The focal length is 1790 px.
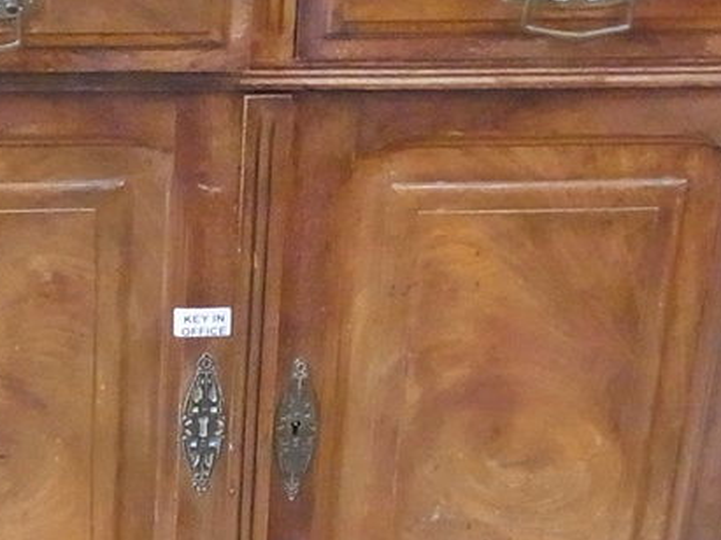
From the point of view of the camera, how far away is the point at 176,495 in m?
1.24

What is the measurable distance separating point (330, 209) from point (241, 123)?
0.28ft

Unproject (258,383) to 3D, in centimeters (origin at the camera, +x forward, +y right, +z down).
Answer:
(120, -7, 8)

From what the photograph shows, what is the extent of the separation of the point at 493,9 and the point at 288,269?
0.71ft

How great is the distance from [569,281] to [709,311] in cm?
10

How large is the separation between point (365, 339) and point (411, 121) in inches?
6.3

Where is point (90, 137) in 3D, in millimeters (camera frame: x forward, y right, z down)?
(1101, -167, -82)

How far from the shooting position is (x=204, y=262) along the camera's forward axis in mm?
1151

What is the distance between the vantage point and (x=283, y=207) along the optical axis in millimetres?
1137

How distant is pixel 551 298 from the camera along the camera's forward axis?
1.20 meters

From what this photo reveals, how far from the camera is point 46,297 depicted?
1156mm

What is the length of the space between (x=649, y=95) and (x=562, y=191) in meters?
0.08

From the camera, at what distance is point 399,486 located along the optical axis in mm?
1258

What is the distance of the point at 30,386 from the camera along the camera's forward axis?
3.89ft

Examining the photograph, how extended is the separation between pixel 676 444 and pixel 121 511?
391 mm

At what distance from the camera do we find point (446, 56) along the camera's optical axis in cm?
110

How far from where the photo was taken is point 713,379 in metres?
1.25

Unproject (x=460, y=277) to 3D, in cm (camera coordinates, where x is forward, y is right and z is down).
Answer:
(119, 7, 1)
